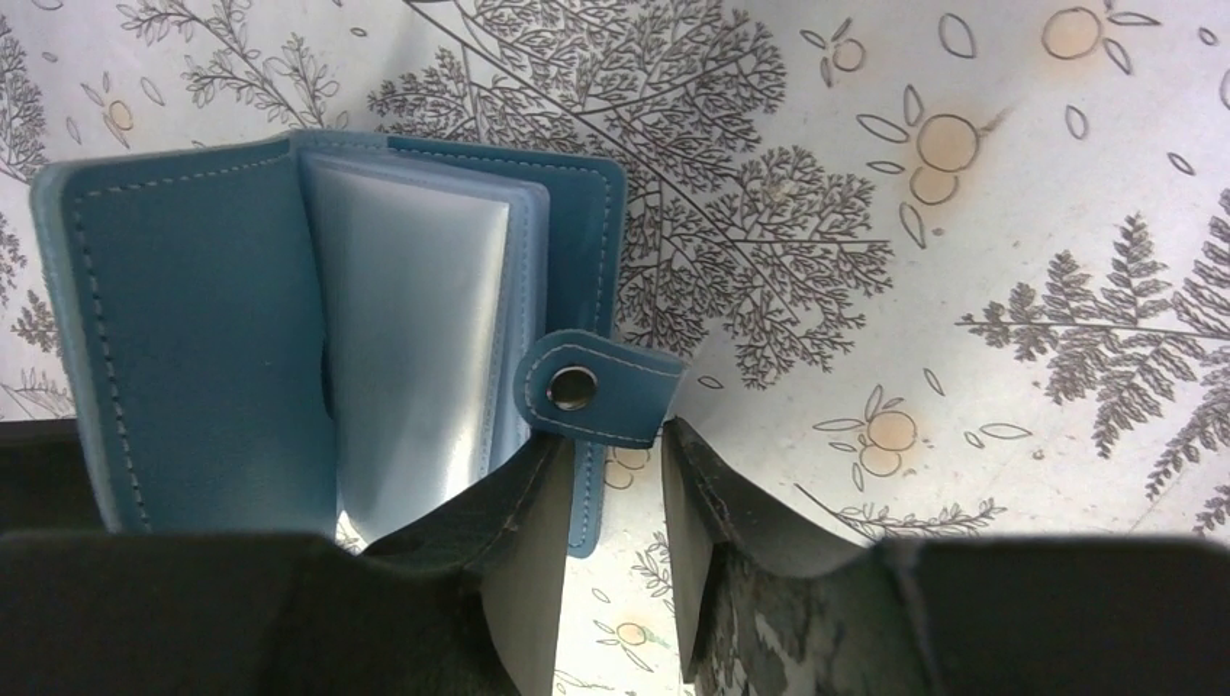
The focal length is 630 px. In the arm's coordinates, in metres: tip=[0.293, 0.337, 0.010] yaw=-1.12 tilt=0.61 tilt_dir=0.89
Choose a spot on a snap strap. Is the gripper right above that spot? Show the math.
Snap strap: pixel (595, 389)
Where the gripper would land: (624, 422)
Error right in the picture ≈ 0.003 m
Error up in the picture ≈ 0.020 m
Picture right, in the arm's axes = (cos(yaw), sin(yaw)) = (cos(-1.12), sin(-1.12)) = (0.436, -0.900)
Picture up, in the arm's axes = (-sin(yaw), cos(yaw)) = (0.900, 0.436)
Move = error right · picture right + error up · picture up = 0.003 · (0.436, -0.900) + 0.020 · (0.900, 0.436) = (0.019, 0.006) m
Target = tip + move = (0.293, 0.337) + (0.019, 0.006) = (0.312, 0.343) m
Length of the move = √(0.019² + 0.006²) = 0.01992 m
Lined up (within 0.02 m)? 0.01992 < 0.02, so yes
